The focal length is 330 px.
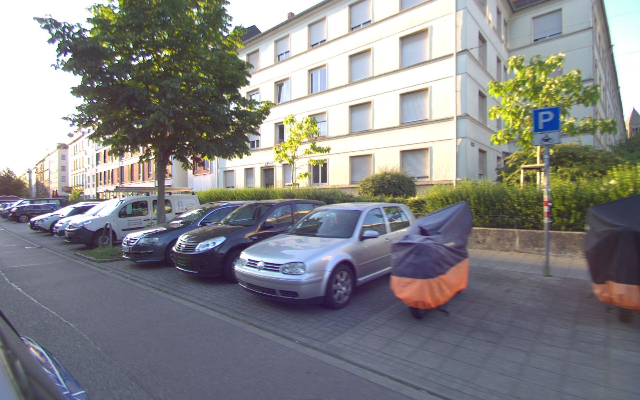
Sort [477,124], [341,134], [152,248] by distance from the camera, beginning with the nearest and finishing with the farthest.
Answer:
[152,248] < [477,124] < [341,134]

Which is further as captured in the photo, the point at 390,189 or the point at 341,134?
the point at 341,134

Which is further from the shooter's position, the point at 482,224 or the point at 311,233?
the point at 482,224

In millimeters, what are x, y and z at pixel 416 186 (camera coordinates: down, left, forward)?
(-544, -4678, 15365)

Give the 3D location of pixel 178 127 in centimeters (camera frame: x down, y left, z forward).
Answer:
(-204, 405, 985)

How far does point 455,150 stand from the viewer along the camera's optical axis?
16.1 meters

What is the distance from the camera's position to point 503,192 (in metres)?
8.78

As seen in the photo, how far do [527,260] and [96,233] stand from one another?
12826mm

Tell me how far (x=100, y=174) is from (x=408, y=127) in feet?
191

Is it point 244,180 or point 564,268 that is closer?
point 564,268

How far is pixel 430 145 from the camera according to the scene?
16.9 meters

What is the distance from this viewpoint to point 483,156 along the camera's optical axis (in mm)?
18460

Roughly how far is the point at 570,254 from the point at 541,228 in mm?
828

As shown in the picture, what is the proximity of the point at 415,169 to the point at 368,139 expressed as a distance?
133 inches

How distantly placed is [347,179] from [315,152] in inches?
106

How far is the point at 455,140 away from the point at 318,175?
1073 centimetres

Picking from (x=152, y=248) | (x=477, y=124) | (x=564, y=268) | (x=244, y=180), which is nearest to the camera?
(x=564, y=268)

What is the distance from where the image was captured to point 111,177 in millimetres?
53905

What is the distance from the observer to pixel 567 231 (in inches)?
304

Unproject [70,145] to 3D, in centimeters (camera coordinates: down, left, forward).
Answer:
(-1213, 5690, 7747)

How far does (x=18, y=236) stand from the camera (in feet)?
57.0

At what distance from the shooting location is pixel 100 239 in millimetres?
11143

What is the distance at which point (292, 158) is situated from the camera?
1957 centimetres
